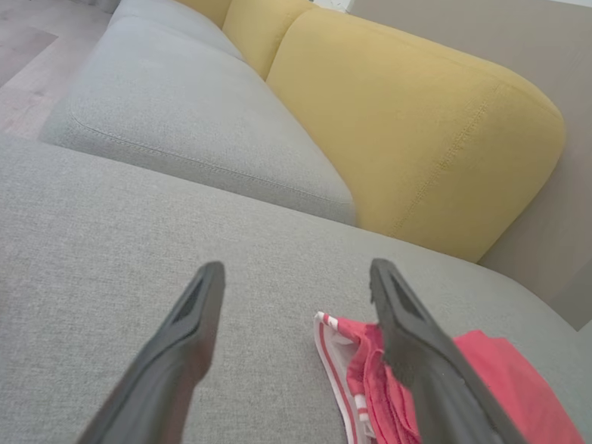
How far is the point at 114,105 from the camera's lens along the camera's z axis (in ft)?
1.885

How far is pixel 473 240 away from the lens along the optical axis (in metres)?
0.804

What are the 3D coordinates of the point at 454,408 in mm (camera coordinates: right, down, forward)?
(27, 32, 61)

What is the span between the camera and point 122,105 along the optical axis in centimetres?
58.1

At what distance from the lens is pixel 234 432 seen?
19.4 centimetres

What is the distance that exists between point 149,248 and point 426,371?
0.834 feet

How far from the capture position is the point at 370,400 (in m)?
0.218

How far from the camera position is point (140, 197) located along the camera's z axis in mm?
347

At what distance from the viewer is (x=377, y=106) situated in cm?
85.7

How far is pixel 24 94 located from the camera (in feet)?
4.068

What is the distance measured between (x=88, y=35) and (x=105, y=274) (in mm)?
2536

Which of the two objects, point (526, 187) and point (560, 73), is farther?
point (560, 73)

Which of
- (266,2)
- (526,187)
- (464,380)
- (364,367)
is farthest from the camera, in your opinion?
(266,2)

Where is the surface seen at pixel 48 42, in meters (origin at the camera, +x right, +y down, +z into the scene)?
(-1.201, -0.873, 1.789)

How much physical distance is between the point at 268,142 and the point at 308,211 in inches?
6.13

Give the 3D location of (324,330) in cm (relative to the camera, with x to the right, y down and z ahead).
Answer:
(2.1, 8.0, 26.8)

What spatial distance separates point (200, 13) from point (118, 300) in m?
2.759

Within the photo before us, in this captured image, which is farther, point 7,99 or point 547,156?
point 7,99

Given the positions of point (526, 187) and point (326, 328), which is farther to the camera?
point (526, 187)

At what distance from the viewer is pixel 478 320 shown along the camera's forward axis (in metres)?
0.425

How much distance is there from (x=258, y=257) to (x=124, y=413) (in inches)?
10.94

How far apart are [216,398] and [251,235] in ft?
0.610

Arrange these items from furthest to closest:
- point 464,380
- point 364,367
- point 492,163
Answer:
point 492,163
point 364,367
point 464,380
